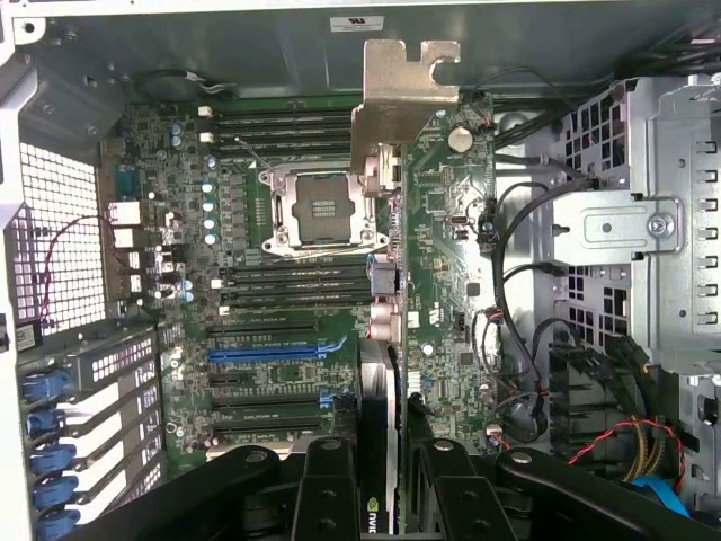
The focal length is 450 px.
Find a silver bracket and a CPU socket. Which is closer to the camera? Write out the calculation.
Silver bracket: at (401, 92), depth ~ 11.1 cm
CPU socket: at (323, 216), depth ~ 35.9 cm
Compare the depths: 11.1 < 35.9
Closer to the camera: silver bracket
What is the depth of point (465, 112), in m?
0.360
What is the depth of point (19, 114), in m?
0.223
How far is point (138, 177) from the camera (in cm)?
35.5
